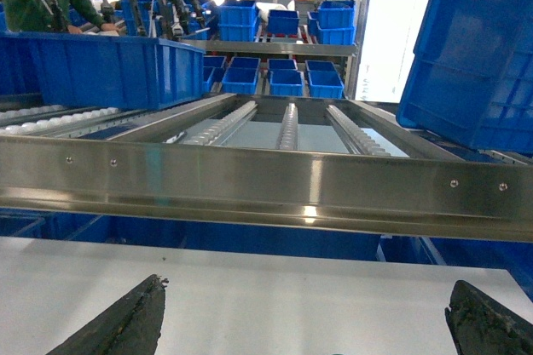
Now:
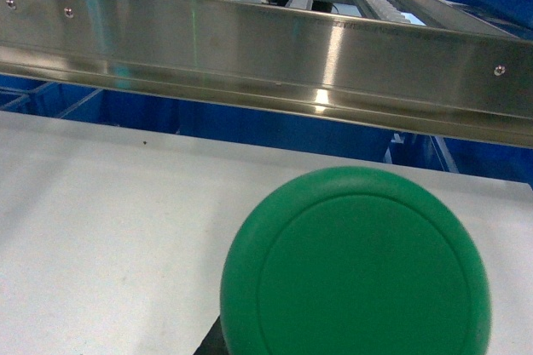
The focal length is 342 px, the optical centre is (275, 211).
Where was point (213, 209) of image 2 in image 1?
[230, 315]
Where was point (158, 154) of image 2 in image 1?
[177, 268]
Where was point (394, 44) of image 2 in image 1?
[369, 170]
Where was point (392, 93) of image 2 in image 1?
[374, 205]
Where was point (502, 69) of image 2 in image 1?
[456, 182]
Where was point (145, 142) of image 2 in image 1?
[164, 258]
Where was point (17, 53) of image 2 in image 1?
[67, 194]
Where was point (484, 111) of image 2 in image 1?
[451, 213]
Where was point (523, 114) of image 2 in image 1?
[482, 214]
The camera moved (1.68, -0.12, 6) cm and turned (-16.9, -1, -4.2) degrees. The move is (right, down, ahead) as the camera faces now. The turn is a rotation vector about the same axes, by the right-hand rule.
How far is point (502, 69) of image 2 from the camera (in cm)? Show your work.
Match in image 1: (456, 182)
Lens distortion: small
Corrected for the turn = (456, 182) rotated by (16.9, 1, 4.2) degrees = (482, 89)
Disparity in x = 482 - 502 = -20 px
Pixels from centre = 482 - 275 = 207 px
Depth = (focal length * move right - pixels from centre * move ahead) / disparity = (342 * 1.68 - 207 * 6) / (-20) = (574.56 - 1242) / (-20) = -667.44 / (-20) = 33.4 cm
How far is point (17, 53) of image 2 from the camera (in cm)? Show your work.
Match in image 1: (67, 194)
Lens distortion: small
Corrected for the turn = (67, 194) rotated by (16.9, 1, 4.2) degrees = (67, 73)
Disparity in x = 67 - 17 = 50 px
Pixels from centre = 67 - 275 = -208 px
Depth = (focal length * move right - pixels from centre * move ahead) / disparity = (342 * 1.68 - (-208) * 6) / 50 = (574.56 - (-1248)) / 50 = 1822.56 / 50 = 36.5 cm
